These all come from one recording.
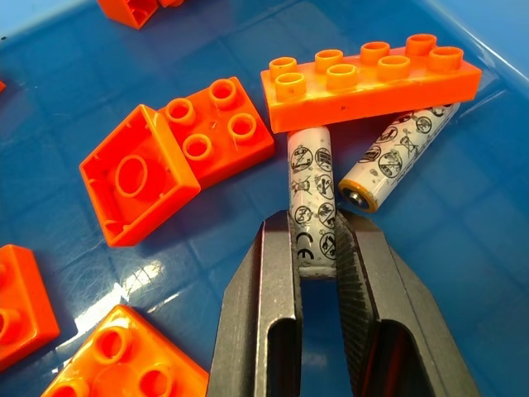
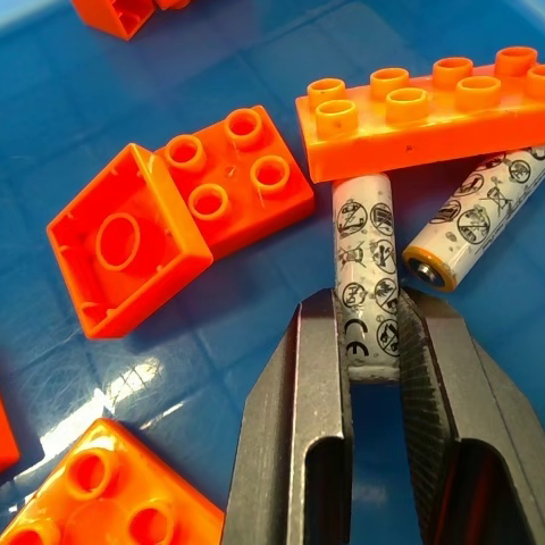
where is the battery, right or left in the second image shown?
Right

